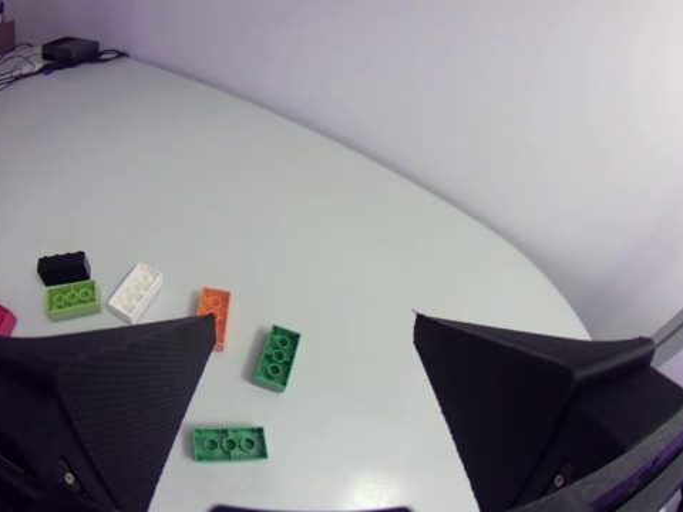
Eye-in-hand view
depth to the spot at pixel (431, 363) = 99 mm
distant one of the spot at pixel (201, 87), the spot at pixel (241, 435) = the spot at pixel (201, 87)
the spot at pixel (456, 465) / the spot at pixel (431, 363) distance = 300 mm
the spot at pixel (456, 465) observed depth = 295 mm
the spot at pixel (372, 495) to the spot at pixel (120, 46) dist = 1222 mm
